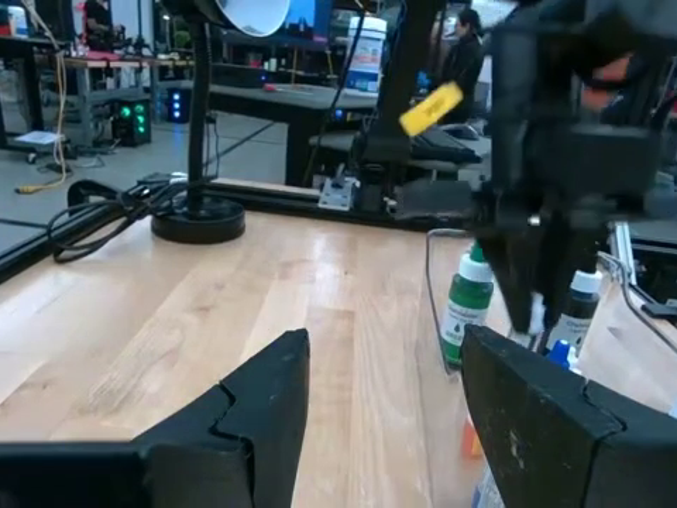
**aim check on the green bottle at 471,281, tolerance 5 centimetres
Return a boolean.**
false

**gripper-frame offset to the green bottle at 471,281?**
right by 8.4 centimetres, then down by 7.1 centimetres, then forward by 20.4 centimetres

